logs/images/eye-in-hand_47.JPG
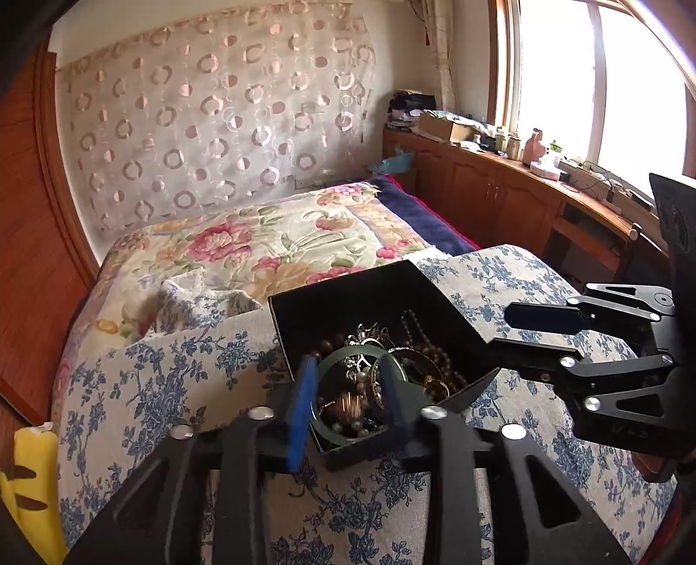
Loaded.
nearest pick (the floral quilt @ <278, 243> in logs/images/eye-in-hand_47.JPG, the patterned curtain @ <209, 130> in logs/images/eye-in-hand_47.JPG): The floral quilt.
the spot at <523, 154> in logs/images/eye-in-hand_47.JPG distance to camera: 114.0 cm.
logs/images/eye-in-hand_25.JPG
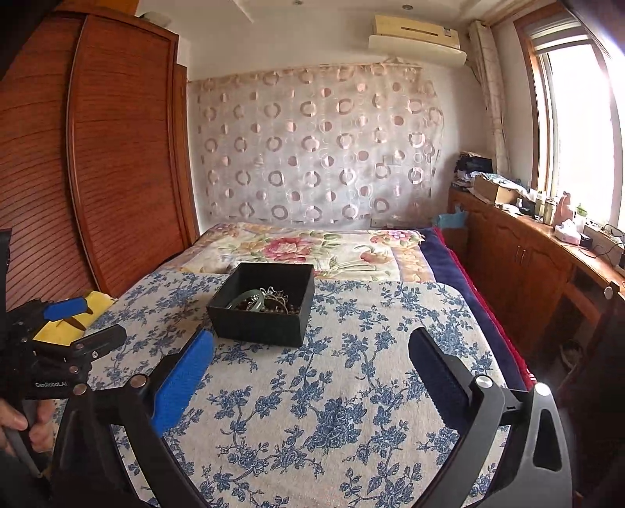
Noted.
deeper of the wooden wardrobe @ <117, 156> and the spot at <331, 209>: The spot at <331, 209>.
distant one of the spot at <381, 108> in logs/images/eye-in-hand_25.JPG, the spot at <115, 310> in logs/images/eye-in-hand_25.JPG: The spot at <381, 108> in logs/images/eye-in-hand_25.JPG.
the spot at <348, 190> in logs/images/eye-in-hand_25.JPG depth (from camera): 207.2 cm.
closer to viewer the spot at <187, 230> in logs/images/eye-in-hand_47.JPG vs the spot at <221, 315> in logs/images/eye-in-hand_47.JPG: The spot at <221, 315> in logs/images/eye-in-hand_47.JPG.
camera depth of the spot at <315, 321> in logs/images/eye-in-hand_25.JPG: 35.1 cm.
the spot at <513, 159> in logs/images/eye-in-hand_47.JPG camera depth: 123.4 cm.
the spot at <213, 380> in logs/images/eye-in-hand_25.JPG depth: 25.2 cm.
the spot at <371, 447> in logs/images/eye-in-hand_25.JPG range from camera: 17.4 cm.
